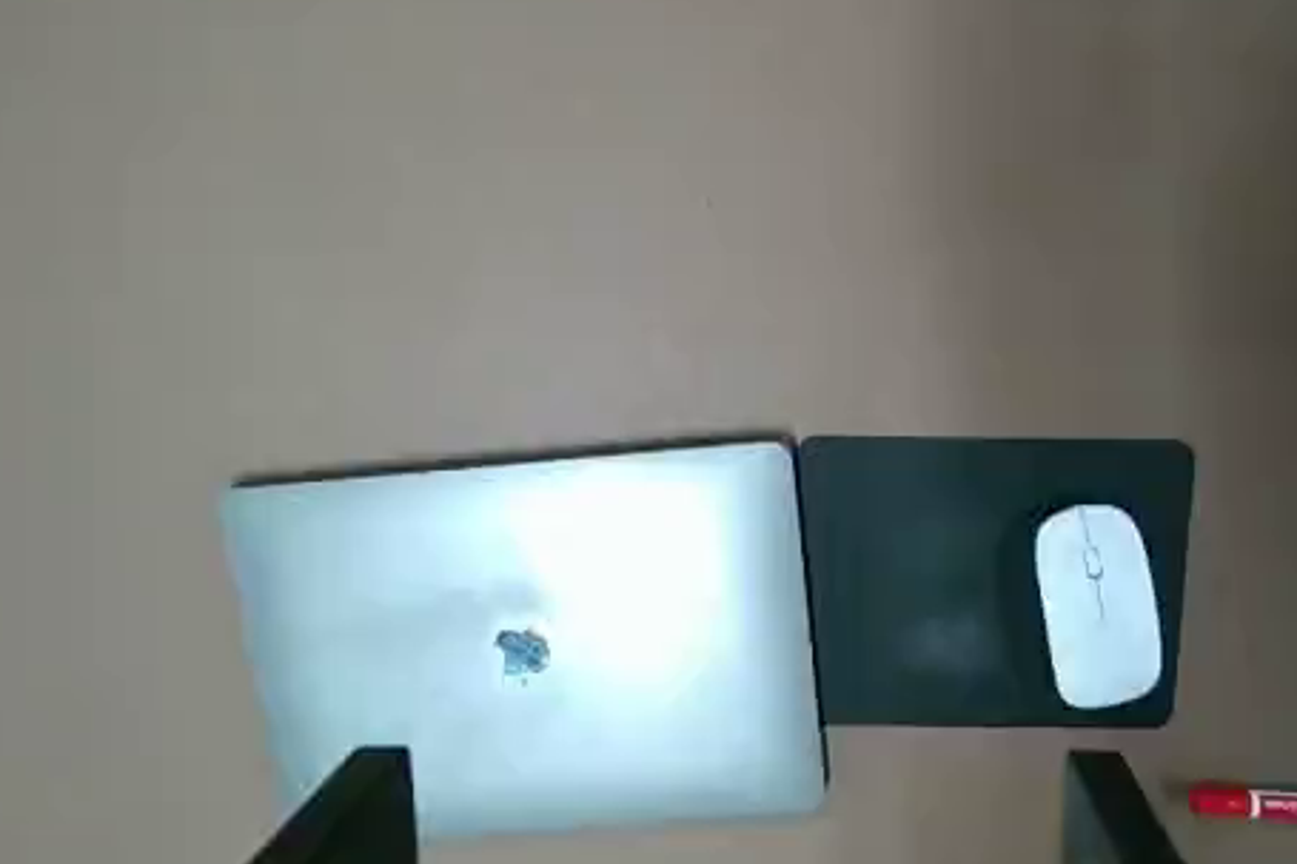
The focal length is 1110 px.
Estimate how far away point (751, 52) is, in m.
0.544
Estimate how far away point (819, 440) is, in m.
0.581
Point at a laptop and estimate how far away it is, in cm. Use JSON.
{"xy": [577, 631], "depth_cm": 59.6}
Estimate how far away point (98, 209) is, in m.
0.562
